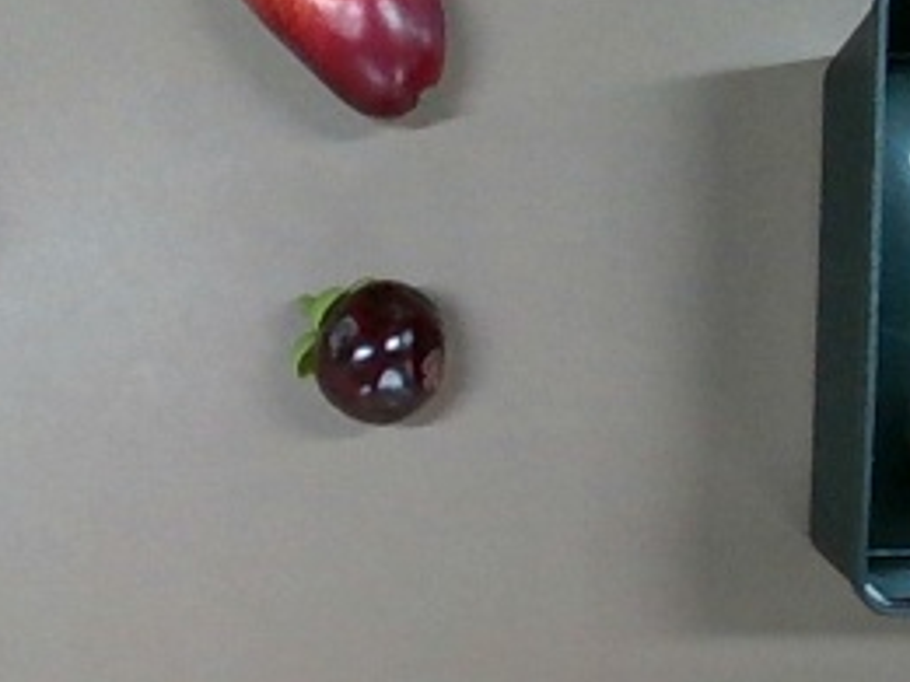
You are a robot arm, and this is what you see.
Q: What's the grasp width for the dark round fruit near 372,351, in mm? Number only.
A: 60
Q: How far away from the viewer does the dark round fruit near 372,351 sit, in mm? Number only.
A: 568
